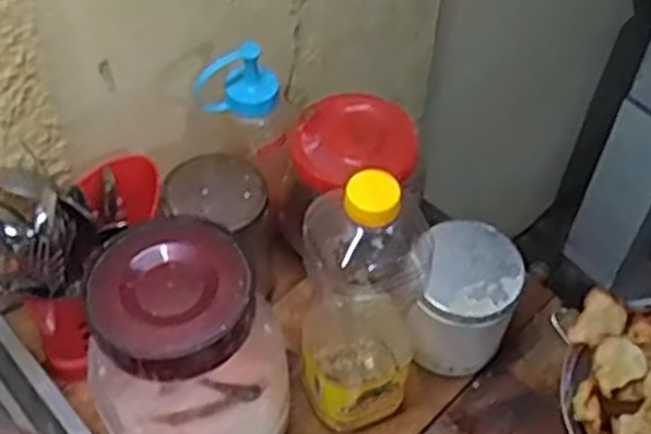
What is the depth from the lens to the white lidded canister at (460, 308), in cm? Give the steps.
Edge pixels: (484, 222), (446, 376)
Real span across the view ≈ 12.9 cm
Span in the image = sqrt((484 - 446)^2 + (376 - 222)^2) = 159 px
Focal length ≈ 820 px
Depth = focal length * real span / span in the image = 820 * 12.9 / 159 = 66.5 cm
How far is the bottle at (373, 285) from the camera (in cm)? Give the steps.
Edge pixels: (368, 169), (363, 427)
Real span across the view ≈ 17.9 cm
Span in the image = sqrt((368 - 363)^2 + (427 - 169)^2) = 258 px
Depth = focal length * real span / span in the image = 820 * 17.9 / 258 = 56.9 cm
